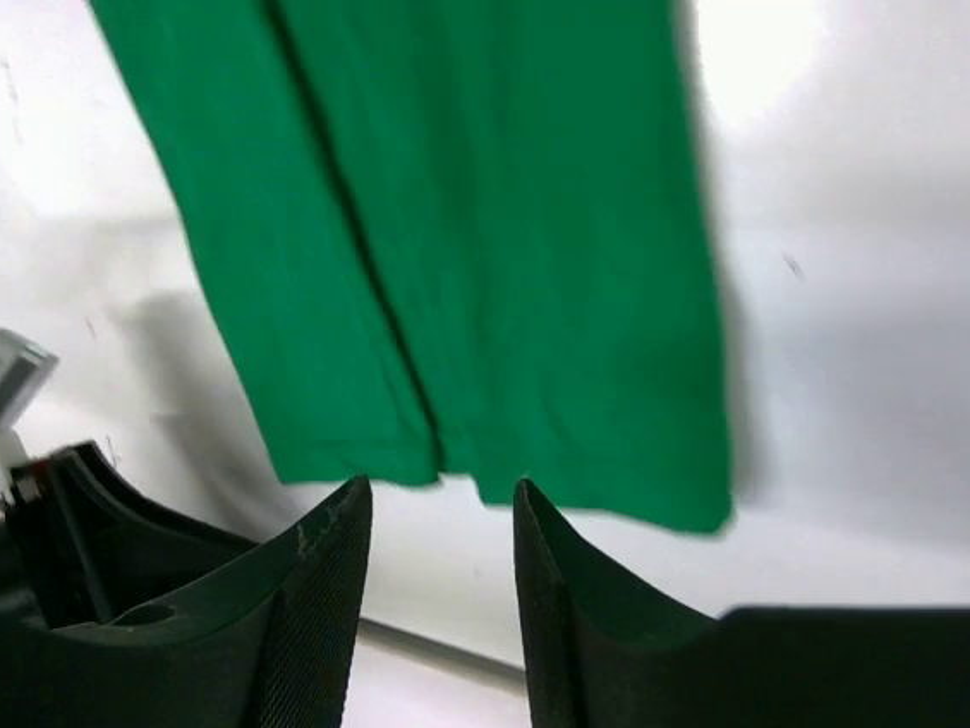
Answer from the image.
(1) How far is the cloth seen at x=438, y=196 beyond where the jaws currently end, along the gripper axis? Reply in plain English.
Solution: Something like 12.3cm.
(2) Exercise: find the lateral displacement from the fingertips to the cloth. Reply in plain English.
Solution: For the cloth: 0.5cm to the left.
